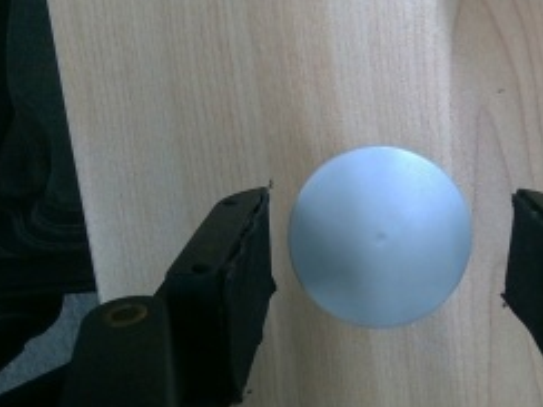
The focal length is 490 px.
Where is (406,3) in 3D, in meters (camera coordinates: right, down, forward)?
(0.043, -0.064, 0.148)

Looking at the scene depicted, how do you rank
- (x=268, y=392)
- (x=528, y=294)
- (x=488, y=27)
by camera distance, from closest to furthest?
1. (x=528, y=294)
2. (x=488, y=27)
3. (x=268, y=392)

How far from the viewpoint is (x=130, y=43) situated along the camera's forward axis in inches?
6.34

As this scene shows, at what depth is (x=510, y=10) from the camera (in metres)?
0.143

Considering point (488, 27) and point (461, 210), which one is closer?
point (461, 210)

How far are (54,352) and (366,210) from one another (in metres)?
0.793

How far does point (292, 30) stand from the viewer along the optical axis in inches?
6.04

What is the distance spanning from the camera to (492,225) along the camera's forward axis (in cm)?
15.0

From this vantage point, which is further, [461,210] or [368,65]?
[368,65]

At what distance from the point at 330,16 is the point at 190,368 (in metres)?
0.117

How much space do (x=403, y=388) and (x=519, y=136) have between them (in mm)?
92

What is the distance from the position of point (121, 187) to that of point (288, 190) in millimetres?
54

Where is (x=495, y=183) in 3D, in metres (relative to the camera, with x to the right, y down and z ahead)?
(0.073, -0.006, 0.149)

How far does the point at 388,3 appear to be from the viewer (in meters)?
0.148

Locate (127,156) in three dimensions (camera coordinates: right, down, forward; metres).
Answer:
(-0.045, -0.015, 0.165)

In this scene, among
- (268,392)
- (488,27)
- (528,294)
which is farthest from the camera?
(268,392)

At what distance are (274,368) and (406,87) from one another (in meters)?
0.102

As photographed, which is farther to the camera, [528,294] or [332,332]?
[332,332]

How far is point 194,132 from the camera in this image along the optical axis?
0.161 m

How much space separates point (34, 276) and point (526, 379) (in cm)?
29.5

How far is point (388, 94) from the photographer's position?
151 millimetres

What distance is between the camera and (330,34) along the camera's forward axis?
15.2 cm

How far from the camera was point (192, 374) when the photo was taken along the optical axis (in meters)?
0.077
